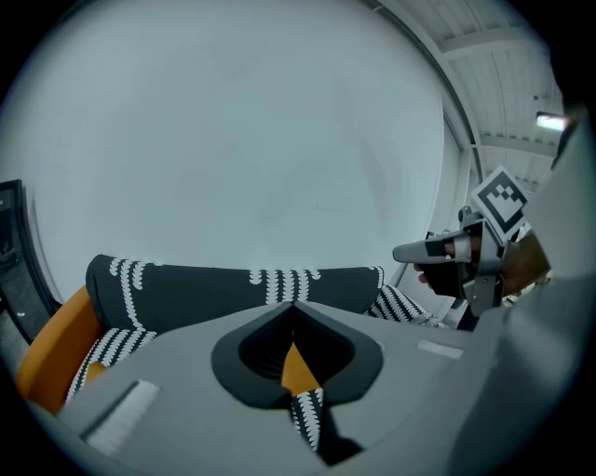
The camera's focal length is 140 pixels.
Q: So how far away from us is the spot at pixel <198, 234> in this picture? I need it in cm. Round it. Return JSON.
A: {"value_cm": 45}
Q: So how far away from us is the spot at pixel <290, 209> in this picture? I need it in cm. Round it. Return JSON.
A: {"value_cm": 53}
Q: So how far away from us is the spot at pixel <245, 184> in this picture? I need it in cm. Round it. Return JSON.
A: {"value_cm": 46}
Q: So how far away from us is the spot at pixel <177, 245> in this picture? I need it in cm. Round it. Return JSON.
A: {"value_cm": 43}
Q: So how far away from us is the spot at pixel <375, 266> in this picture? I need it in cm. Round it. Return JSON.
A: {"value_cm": 82}
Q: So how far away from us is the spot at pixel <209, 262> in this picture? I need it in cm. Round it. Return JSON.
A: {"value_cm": 49}
